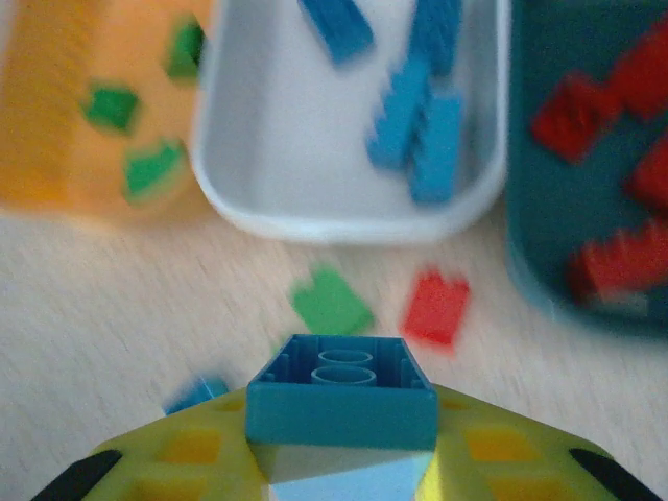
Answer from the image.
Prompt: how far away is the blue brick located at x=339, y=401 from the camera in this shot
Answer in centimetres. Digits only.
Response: 6.5

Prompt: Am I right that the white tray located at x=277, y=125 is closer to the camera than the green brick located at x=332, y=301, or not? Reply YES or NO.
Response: NO

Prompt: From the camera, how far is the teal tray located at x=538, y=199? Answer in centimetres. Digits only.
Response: 24.0

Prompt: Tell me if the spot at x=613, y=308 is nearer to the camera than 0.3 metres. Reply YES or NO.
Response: YES

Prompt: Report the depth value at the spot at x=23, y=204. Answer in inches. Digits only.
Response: 10.4

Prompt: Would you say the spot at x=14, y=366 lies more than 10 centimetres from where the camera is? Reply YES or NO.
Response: YES

